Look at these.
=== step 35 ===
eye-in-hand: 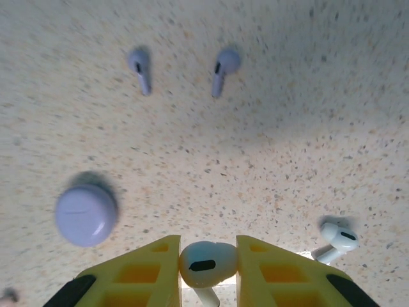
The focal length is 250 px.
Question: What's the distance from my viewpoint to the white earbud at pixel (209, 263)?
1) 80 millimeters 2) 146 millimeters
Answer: 1)

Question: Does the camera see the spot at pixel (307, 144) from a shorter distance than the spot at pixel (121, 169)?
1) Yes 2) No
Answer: 1)

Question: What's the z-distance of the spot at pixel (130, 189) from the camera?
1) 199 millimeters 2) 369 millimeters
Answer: 1)

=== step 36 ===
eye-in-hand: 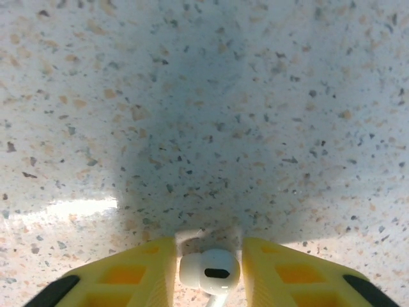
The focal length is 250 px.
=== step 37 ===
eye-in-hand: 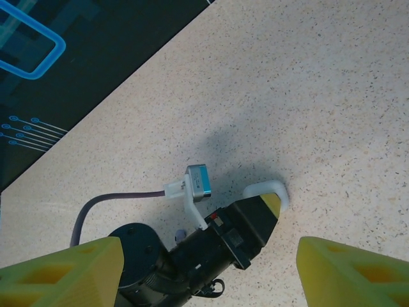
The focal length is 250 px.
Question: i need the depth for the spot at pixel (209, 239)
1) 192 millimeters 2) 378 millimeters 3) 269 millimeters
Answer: 3)

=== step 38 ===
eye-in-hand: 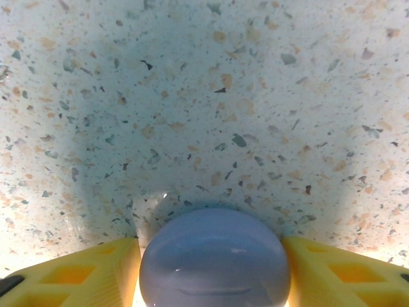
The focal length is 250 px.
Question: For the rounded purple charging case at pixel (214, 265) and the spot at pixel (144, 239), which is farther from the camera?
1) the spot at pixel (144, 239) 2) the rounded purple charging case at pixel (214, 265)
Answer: 1)

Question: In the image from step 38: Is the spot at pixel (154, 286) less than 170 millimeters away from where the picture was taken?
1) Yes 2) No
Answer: 1)

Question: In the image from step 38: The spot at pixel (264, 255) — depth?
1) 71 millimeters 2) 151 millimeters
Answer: 1)

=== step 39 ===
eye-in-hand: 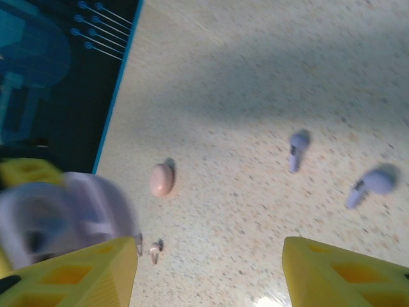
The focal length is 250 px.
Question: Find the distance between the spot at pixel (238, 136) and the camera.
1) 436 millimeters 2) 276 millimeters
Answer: 2)

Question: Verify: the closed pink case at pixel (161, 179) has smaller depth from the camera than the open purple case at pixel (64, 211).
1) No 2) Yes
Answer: 1)

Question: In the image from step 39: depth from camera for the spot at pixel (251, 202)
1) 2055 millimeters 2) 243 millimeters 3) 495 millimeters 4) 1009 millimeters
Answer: 2)

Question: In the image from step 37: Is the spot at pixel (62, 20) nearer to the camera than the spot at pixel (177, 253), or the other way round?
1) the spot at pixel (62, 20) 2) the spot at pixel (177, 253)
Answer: 2)

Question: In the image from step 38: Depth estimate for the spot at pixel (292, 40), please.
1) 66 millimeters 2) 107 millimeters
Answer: 1)

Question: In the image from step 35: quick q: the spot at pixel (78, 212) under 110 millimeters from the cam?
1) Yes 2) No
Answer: 2)

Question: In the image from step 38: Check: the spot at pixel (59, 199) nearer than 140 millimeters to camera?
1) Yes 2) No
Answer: 1)

